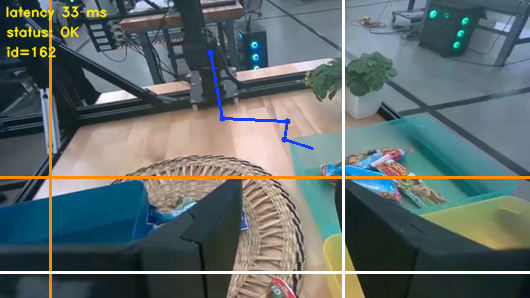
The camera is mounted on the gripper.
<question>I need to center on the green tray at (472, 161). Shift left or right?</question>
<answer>Right</answer>
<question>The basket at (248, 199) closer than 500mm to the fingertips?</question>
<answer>Yes</answer>
